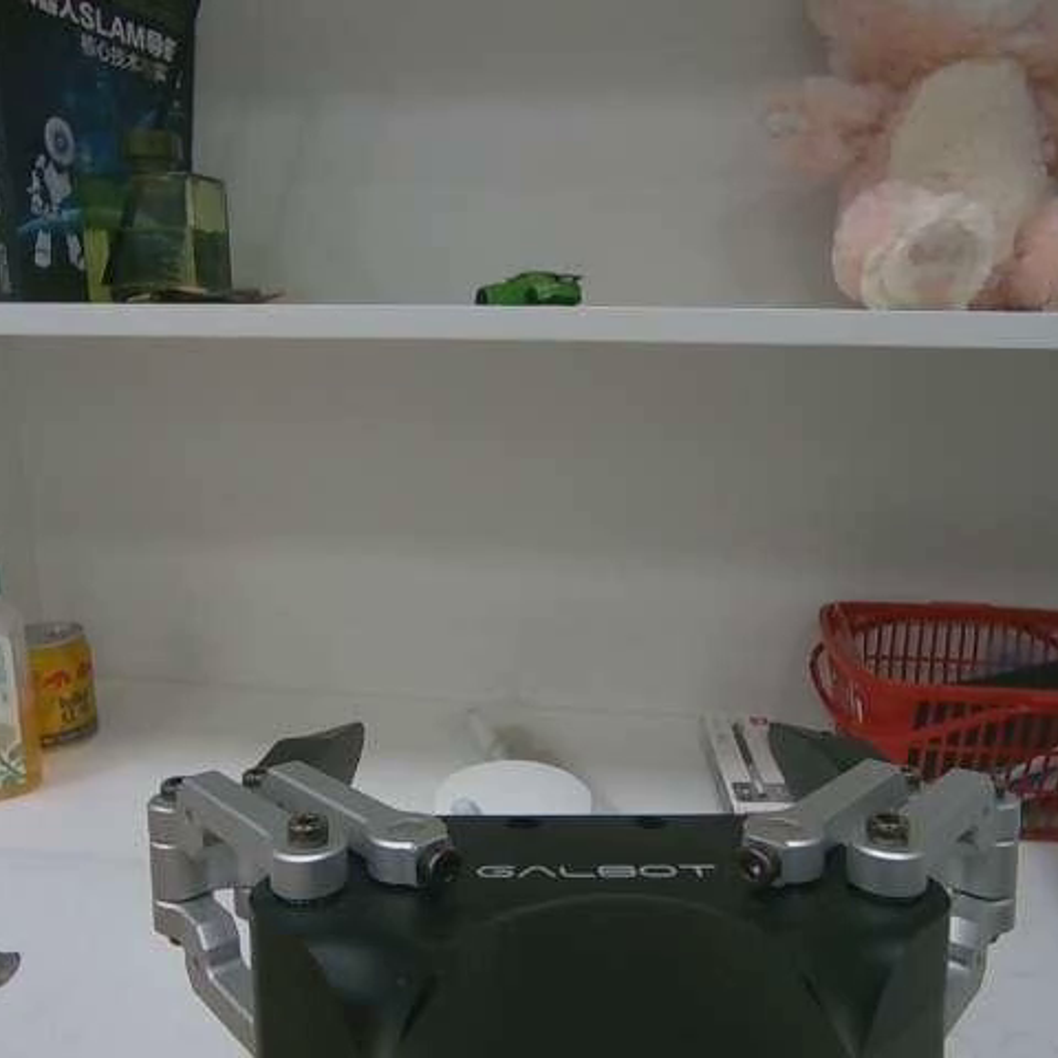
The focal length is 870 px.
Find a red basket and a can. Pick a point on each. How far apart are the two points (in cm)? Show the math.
Red basket: pixel (909, 644), depth ≈ 71.5 cm
Can: pixel (62, 662), depth ≈ 67.9 cm
Offset in the image plane ≈ 68.2 cm
Depth offset = 71.5 - 67.9 = 3.6 cm
Straight-line distance = sqrt(offset in the image plane^2 + depth offset^2) = sqrt(68.2^2 + 3.6^2) = 68.3 cm
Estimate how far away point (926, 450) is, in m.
0.684
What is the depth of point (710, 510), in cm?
71.7
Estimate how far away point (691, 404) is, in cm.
69.8
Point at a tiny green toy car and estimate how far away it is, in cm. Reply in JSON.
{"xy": [532, 287], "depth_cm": 56.3}
